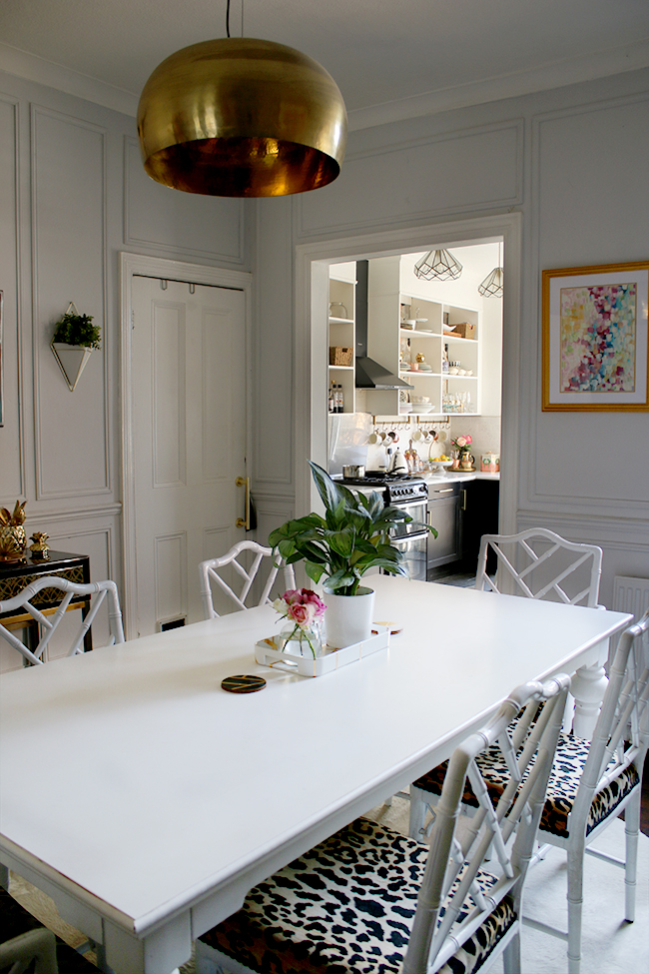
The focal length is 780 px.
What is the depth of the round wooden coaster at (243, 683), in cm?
178.5
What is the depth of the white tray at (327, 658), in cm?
193.5
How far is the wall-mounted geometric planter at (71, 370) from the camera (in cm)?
362.6
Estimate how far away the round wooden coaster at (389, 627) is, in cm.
225.8
